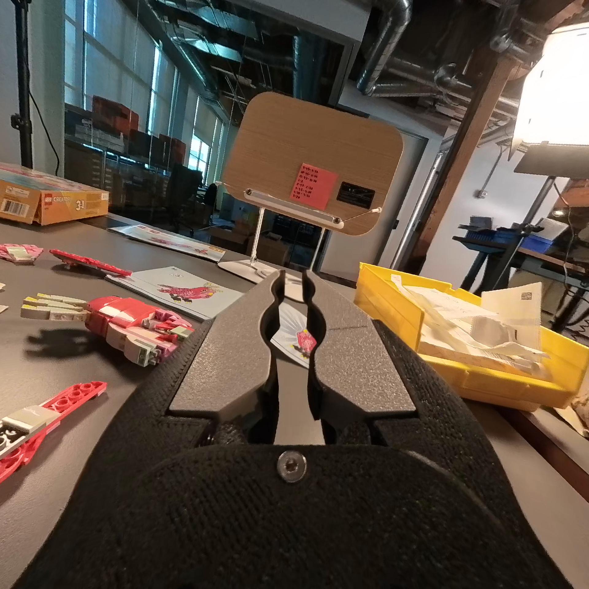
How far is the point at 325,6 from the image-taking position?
2.199 meters

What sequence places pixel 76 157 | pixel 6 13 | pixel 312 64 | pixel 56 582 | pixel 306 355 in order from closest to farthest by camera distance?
pixel 56 582 < pixel 306 355 < pixel 6 13 < pixel 76 157 < pixel 312 64

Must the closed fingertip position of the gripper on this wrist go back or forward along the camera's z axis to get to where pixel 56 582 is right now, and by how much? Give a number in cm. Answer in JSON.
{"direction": "back", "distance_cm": 11.5}

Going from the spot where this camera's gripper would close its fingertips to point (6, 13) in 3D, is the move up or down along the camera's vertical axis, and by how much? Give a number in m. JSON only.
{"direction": "up", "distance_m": 2.415}

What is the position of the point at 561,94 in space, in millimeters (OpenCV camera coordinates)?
(599, -449, 554)

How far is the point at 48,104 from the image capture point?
2550mm

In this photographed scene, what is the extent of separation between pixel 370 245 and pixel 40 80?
440.5cm

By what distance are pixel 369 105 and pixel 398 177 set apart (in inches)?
43.01

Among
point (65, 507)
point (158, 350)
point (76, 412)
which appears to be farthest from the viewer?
point (158, 350)

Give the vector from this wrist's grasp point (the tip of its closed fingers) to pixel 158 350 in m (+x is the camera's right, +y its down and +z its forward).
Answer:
(-0.107, 0.058, 0.041)

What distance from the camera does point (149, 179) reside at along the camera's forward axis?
158.52 inches

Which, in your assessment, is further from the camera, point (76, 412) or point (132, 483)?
point (76, 412)

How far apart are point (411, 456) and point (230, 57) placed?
5354mm

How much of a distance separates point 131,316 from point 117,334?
0.019 metres

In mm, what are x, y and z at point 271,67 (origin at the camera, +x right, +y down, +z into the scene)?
(-381, -3794, 4122)

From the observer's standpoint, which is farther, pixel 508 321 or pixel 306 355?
pixel 508 321

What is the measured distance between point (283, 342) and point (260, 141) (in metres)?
0.449

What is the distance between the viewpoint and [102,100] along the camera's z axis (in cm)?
314.1

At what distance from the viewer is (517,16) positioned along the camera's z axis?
6.700ft

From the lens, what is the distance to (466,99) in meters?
2.639

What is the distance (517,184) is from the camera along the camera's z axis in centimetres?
442.4

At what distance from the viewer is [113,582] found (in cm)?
3.7

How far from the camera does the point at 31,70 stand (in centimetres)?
233.2

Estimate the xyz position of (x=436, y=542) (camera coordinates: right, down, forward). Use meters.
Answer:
(0.023, 0.041, 0.041)

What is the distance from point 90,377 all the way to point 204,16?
450.0cm

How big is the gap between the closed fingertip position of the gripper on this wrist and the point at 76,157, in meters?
4.171

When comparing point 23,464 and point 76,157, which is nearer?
point 23,464
